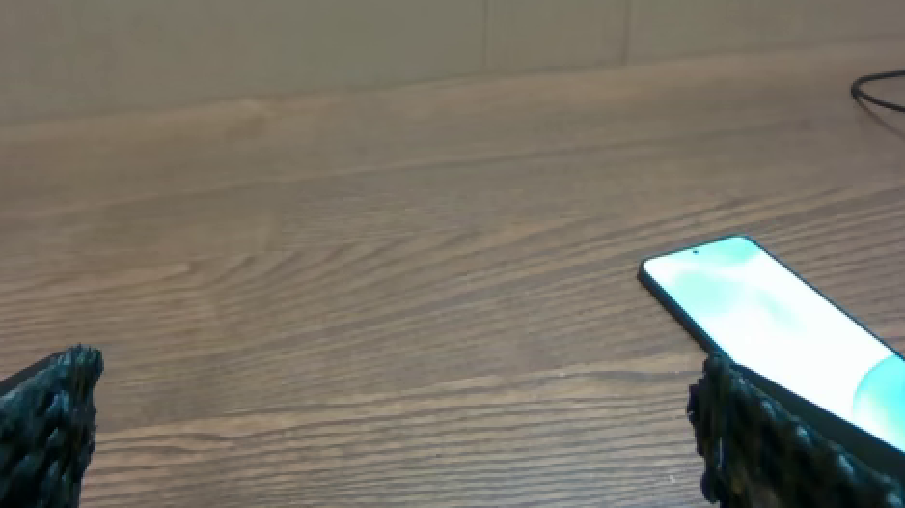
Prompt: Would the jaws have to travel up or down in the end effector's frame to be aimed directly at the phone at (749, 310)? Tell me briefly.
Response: It's down in the gripper's frame.

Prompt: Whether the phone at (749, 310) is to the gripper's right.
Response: Yes

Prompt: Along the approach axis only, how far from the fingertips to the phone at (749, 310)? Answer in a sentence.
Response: Along the gripper's pointing direction, the phone at (749, 310) lies ahead of the fingertips by 0.188 meters.

